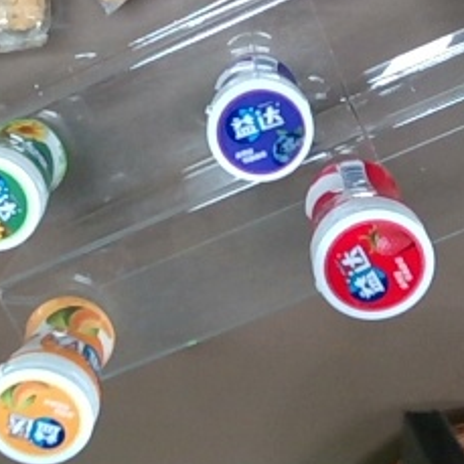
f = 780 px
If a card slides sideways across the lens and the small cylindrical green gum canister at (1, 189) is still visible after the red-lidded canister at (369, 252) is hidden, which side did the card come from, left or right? right
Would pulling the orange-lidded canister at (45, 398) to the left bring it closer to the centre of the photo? no
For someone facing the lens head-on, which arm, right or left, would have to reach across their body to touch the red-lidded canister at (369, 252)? right
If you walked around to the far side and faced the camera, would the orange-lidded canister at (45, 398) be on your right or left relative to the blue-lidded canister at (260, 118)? right
